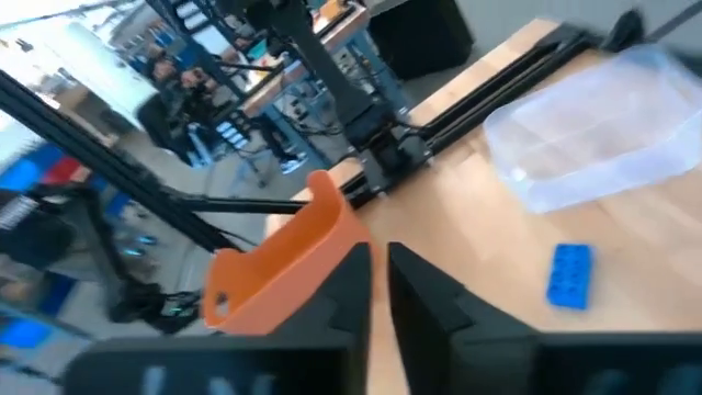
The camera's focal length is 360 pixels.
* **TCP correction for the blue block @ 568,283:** 20.3 centimetres right; 14.5 centimetres down
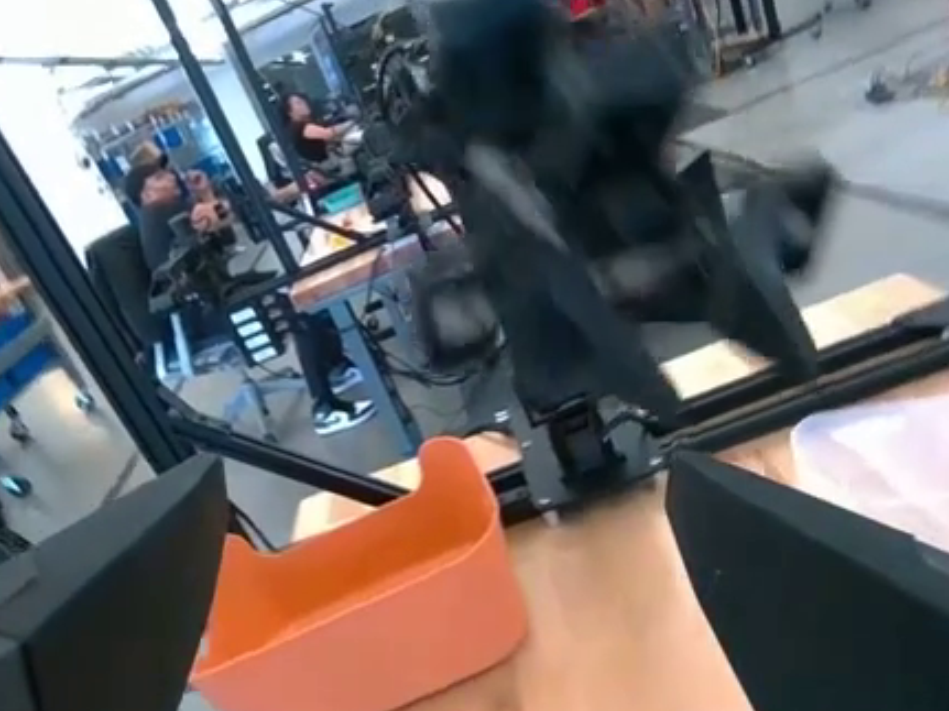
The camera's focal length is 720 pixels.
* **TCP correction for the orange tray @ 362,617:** 3.0 centimetres left; 27.7 centimetres down
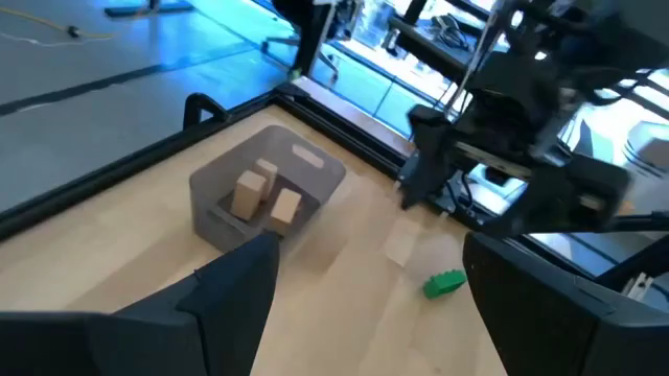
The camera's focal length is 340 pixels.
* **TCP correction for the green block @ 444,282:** 15.1 centimetres right; 25.0 centimetres down
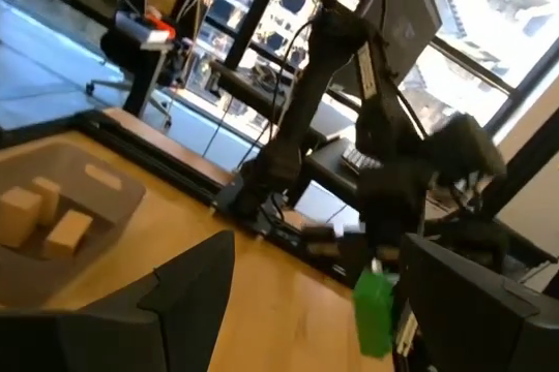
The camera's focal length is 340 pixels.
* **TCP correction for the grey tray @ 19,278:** 28.0 centimetres left; 14.2 centimetres down
